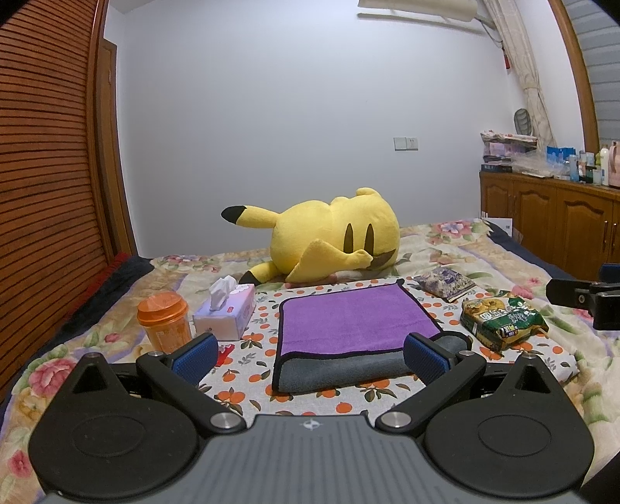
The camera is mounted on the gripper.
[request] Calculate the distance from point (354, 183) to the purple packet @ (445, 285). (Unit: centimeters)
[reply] Around 137.8cm
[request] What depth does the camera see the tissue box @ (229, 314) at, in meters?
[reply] Around 0.524m
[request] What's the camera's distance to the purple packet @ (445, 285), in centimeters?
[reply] Around 61.8cm
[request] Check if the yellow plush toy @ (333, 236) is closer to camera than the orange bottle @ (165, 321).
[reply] No
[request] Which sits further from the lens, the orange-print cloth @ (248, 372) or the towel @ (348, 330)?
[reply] The towel
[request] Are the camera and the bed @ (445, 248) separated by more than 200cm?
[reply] No
